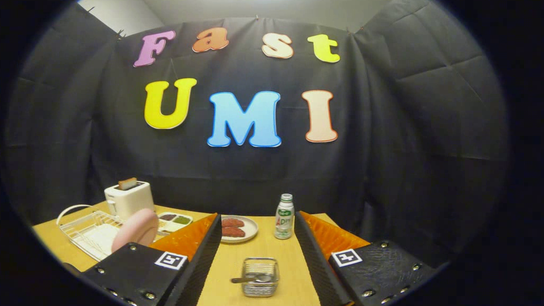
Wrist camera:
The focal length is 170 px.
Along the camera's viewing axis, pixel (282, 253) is 46.9 centimetres out.
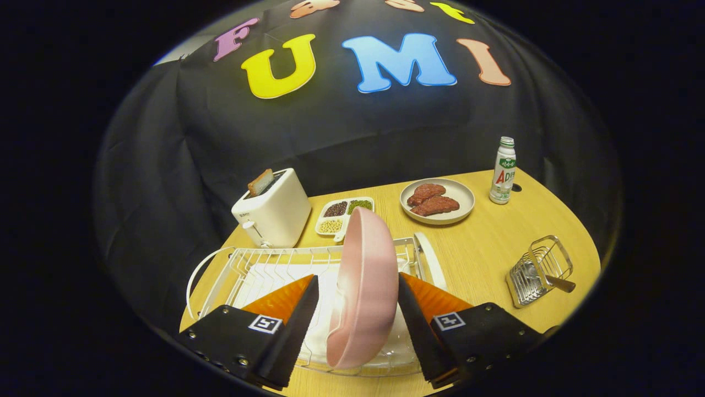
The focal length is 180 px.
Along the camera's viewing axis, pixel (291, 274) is 35.4 centimetres out.
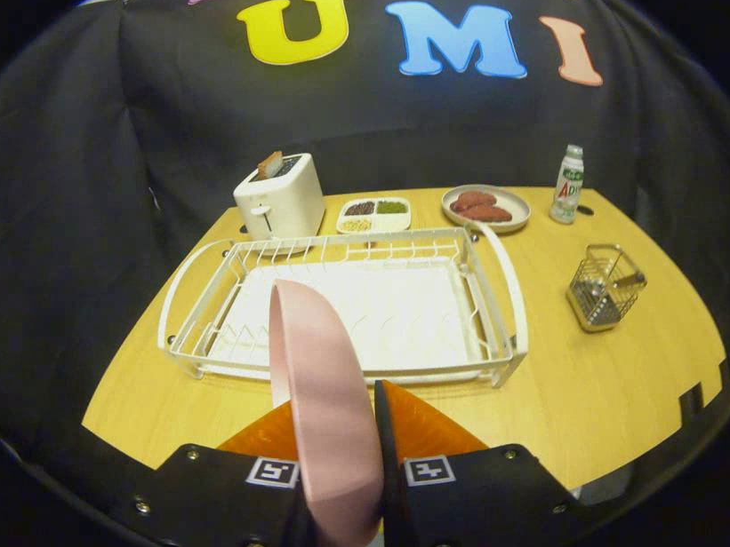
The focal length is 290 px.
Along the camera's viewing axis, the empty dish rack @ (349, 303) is 43.6 centimetres out.
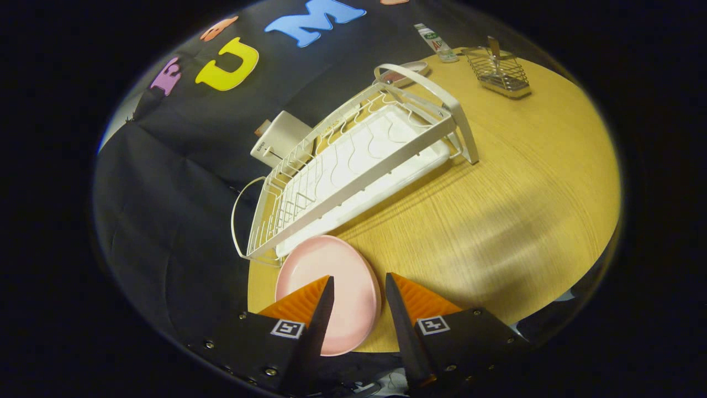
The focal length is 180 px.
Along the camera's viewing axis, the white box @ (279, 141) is 43.8 centimetres out.
